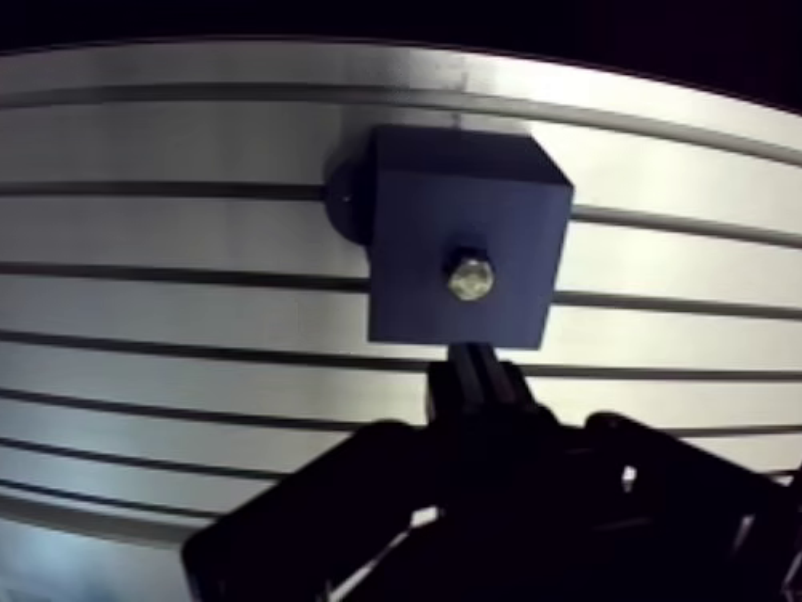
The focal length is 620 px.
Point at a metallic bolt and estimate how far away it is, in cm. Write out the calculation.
Position in the image: (471, 279)
Edges: (471, 256), (471, 300)
Size in the image = 300 − 256 = 44 px
Actual size ≈ 1.7 cm
Depth = focal length × actual size ÷ size in the image = 620 × 1.7 ÷ 44 = 24.0 cm
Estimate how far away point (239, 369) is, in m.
0.35
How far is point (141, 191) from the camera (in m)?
0.30
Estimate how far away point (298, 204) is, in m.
0.30
